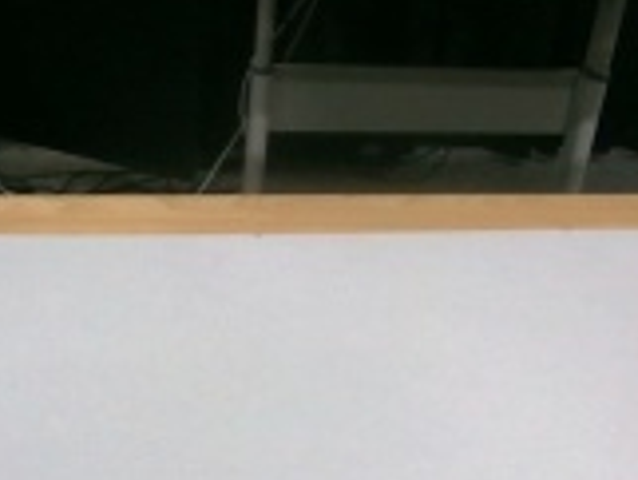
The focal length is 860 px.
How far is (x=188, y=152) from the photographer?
216.5cm

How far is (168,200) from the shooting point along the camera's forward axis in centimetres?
59.3

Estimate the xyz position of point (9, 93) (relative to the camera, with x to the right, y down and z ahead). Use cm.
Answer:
(-77.6, -36.7, 208.6)

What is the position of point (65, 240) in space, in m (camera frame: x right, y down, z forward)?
(-0.147, 0.000, 0.486)

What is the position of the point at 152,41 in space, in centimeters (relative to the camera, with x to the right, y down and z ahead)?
(-40.7, -48.1, 205.6)

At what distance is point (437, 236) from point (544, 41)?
1980mm

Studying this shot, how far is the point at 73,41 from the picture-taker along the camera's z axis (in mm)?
2040

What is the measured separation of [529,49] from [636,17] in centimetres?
37.4

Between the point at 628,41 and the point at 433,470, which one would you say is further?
the point at 628,41

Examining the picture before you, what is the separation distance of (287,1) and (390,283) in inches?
69.38

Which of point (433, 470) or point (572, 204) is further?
point (572, 204)

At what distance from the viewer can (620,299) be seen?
49.4 centimetres

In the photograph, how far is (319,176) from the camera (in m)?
2.33

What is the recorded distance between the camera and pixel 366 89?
1.98 meters

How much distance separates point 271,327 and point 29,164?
187.4cm

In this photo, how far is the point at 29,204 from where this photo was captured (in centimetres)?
55.9

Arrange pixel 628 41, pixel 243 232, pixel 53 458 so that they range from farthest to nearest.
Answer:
pixel 628 41
pixel 243 232
pixel 53 458

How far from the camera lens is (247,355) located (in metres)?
0.41

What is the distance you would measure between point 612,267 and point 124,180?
1715mm

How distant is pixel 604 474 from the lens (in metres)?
0.36

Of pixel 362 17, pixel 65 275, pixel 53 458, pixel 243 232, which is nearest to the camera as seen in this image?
pixel 53 458

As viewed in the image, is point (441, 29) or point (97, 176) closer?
point (97, 176)

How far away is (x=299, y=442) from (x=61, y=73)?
1896mm
